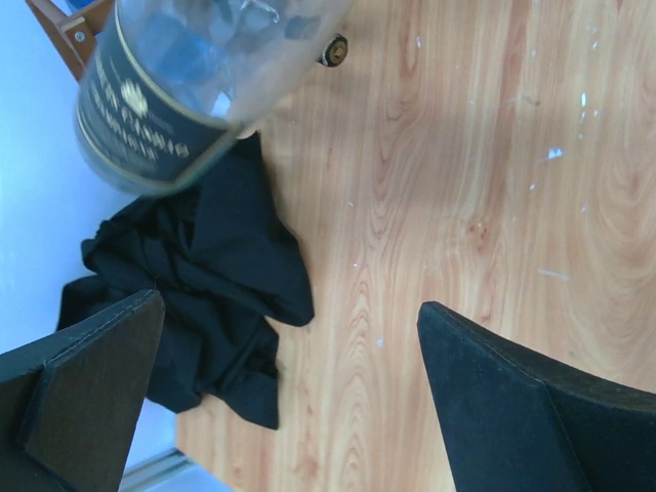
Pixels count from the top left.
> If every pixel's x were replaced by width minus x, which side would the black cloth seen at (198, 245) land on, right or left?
right
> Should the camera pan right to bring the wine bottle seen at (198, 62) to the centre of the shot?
no
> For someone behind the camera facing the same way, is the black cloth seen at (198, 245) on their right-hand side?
no
